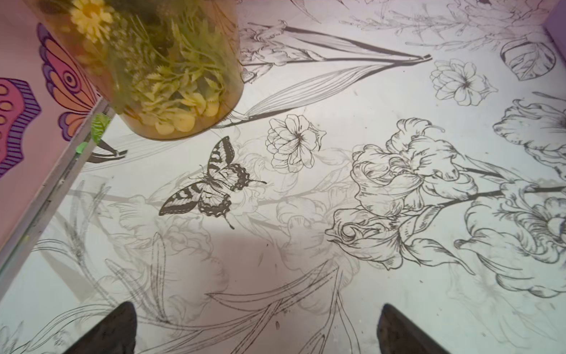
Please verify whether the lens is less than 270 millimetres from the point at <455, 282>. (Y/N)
Y
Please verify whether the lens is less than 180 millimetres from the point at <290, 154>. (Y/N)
N
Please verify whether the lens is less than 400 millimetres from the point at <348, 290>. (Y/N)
Y
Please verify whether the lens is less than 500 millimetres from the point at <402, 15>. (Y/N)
Y
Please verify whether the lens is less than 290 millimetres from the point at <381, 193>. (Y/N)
Y
